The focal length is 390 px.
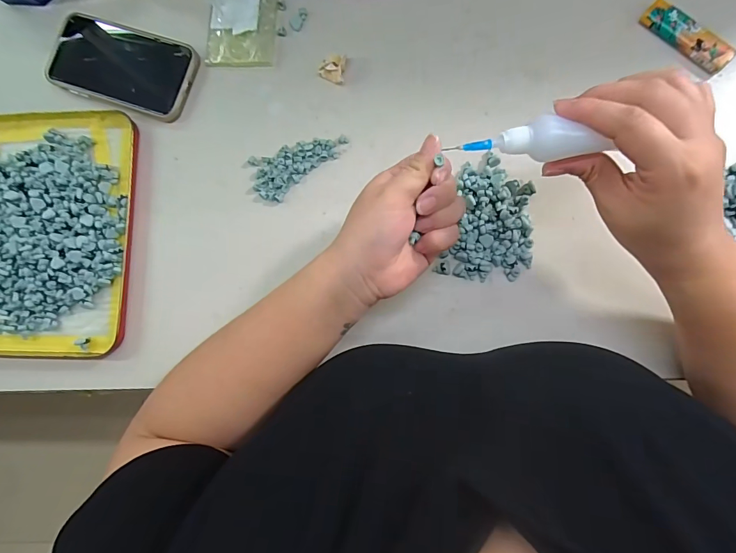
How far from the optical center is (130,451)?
0.290 metres

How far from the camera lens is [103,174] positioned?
15.46 inches

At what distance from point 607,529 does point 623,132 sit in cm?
18.9

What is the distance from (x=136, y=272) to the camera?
0.384 metres

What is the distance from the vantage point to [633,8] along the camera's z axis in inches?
13.48

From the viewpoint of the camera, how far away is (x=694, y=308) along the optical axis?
252mm

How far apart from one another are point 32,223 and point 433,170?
0.391 metres

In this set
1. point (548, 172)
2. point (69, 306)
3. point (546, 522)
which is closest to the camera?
point (546, 522)

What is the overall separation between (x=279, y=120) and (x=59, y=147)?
0.747ft

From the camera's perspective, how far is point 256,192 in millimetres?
373

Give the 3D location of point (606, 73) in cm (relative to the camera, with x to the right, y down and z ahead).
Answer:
(20.5, -17.5, 33.5)

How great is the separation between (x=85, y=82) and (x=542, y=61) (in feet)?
1.470

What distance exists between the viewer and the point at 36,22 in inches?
17.36

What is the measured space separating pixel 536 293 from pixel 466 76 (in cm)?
20.9

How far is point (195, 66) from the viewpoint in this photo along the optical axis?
39.3cm

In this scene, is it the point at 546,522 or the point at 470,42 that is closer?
the point at 546,522

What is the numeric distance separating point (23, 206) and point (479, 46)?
46.5cm

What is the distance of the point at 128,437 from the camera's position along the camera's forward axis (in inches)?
11.76

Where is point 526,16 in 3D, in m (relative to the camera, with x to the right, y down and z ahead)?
(0.142, -0.233, 0.350)

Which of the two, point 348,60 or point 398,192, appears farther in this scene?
point 348,60

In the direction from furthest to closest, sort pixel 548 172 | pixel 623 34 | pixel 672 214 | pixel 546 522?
pixel 623 34
pixel 548 172
pixel 672 214
pixel 546 522

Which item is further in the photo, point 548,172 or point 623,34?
point 623,34

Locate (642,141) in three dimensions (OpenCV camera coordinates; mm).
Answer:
(144, -71, 203)
